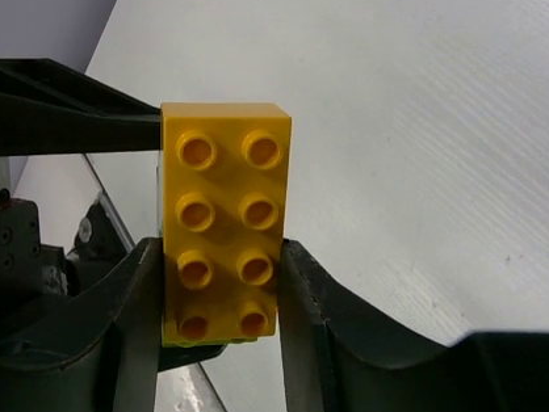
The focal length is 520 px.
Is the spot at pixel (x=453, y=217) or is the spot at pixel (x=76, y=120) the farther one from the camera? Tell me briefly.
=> The spot at pixel (x=453, y=217) is further away.
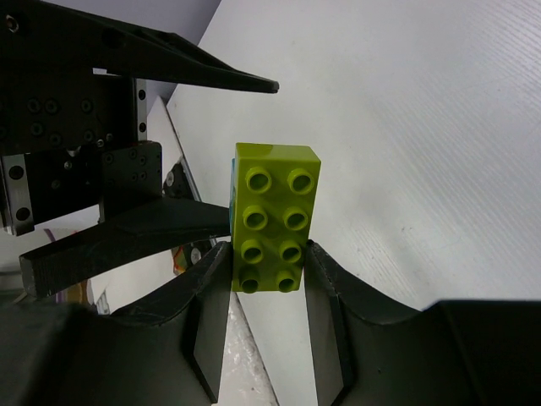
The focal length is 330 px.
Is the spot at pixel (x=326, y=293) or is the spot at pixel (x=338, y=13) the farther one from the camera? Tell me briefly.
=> The spot at pixel (x=338, y=13) is further away.
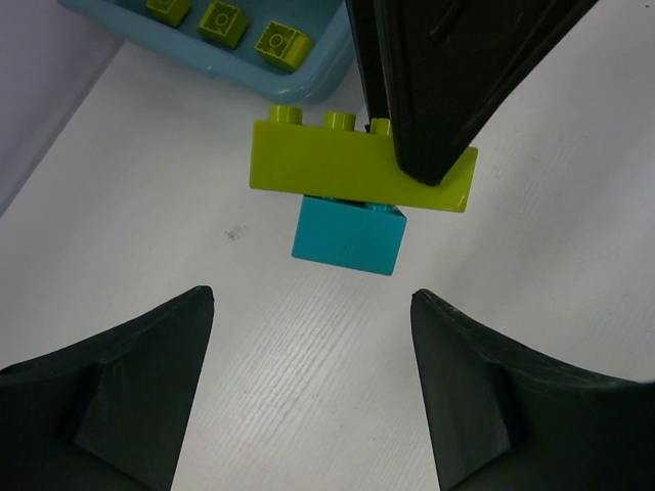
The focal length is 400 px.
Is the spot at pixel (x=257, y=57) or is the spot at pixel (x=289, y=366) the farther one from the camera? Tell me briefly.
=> The spot at pixel (x=257, y=57) is further away.
